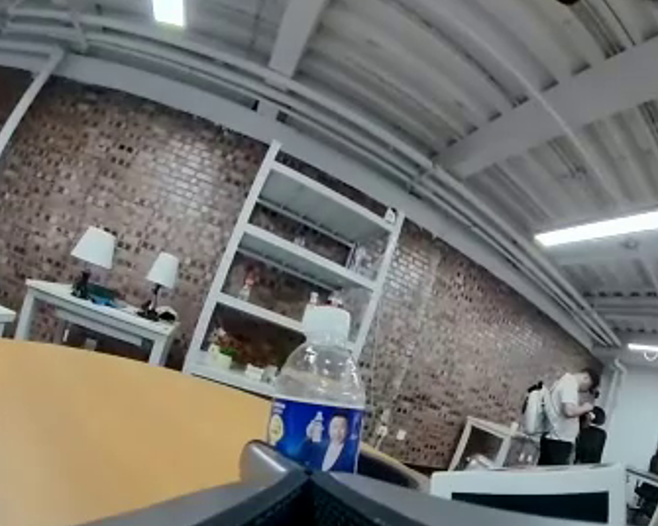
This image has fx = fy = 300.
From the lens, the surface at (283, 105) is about 226 centimeters away.
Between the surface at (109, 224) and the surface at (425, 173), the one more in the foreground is the surface at (109, 224).
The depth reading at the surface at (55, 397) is 30 centimeters.
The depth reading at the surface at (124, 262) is 191 centimeters.
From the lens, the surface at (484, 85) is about 193 centimeters away.
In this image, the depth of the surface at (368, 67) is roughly 216 centimeters.
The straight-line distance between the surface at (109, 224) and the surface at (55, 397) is 207 centimeters.
